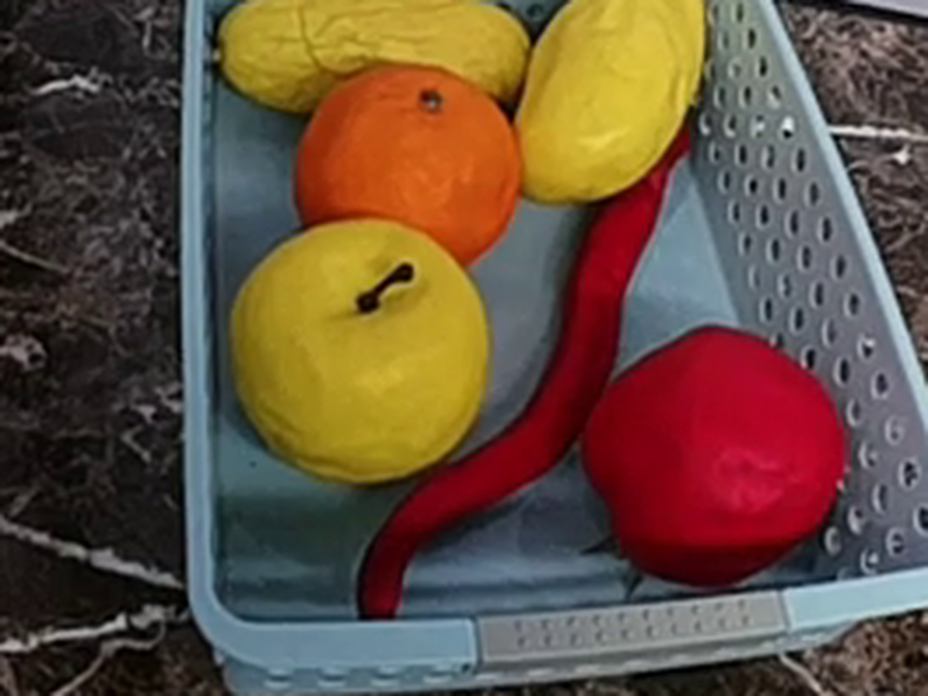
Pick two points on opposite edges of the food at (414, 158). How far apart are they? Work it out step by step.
Actual span ≈ 7.2 cm
Endpoints: (305, 131), (519, 184)
Span in the image = √((519 - 305)² + (184 - 131)²) = 220 px
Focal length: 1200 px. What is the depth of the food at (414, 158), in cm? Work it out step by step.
Depth = focal length × actual span / span in the image = 1200 × 7.2 / 220 = 39.3 cm
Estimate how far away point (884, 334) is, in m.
0.34
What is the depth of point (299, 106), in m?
0.45
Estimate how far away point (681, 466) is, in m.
0.32
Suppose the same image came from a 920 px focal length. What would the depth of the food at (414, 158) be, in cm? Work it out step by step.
Depth = focal length × actual span / span in the image = 920 × 7.2 / 220 = 30.1 cm
